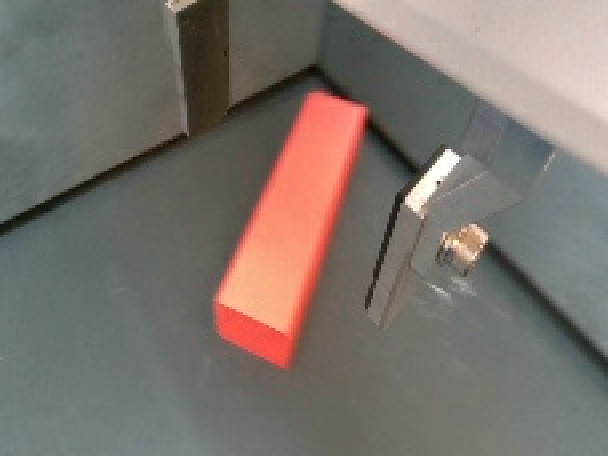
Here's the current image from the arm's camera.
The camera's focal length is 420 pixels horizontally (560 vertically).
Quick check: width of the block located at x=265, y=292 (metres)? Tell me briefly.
Edge to edge, the block located at x=265, y=292 spans 0.044 metres.

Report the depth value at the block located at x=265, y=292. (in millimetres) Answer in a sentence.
The distance between the lens and the block located at x=265, y=292 is 213 millimetres.

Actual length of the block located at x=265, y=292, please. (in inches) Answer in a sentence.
The estimated length of the block located at x=265, y=292 is 5.9 inches.

